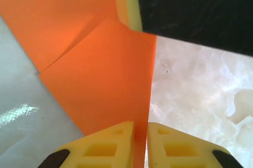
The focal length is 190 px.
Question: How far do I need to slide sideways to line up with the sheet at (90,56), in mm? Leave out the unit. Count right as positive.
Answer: -30

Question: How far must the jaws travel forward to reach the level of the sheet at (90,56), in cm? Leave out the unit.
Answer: 3.2

